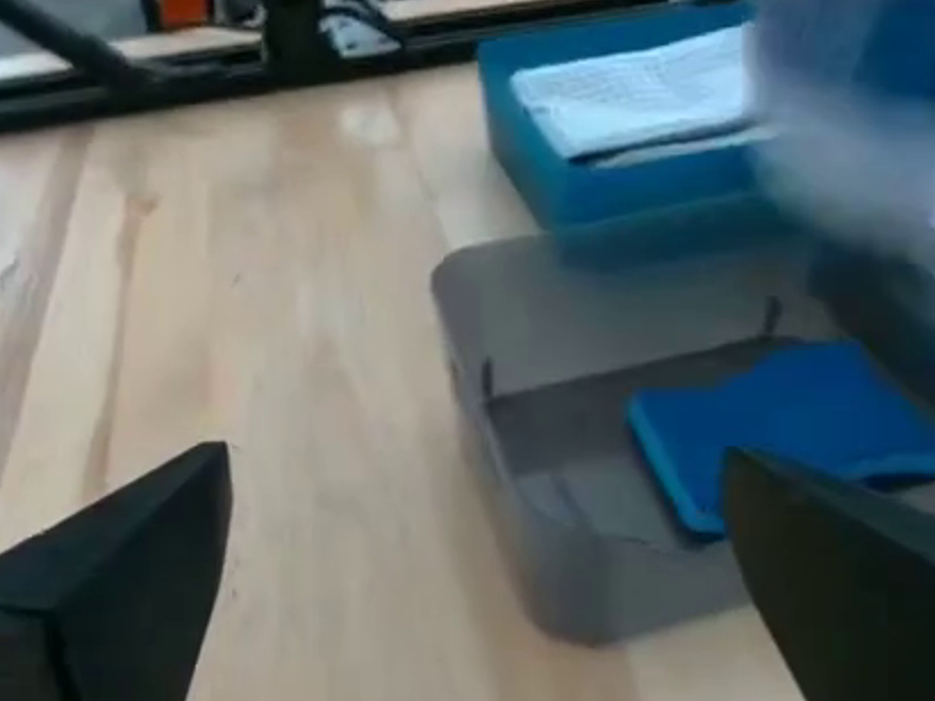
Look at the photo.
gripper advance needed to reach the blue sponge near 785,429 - 0.167 m.
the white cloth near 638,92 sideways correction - 0.121 m right.
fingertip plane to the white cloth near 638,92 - 0.372 m.
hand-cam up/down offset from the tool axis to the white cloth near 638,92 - 0.047 m up.
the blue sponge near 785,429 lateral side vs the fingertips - Right.
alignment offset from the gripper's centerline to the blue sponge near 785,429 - 0.136 m right, then 0.076 m down.
